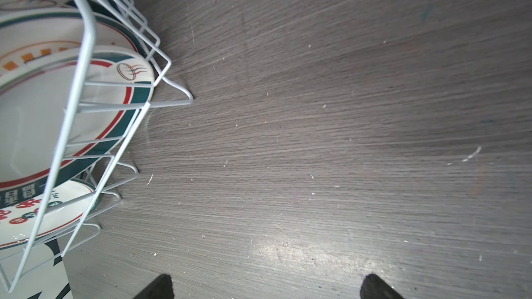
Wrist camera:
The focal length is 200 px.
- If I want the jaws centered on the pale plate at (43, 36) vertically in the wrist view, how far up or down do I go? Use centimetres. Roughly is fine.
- 10 cm up
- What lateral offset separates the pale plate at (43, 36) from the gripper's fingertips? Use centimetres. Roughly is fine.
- 16 cm left
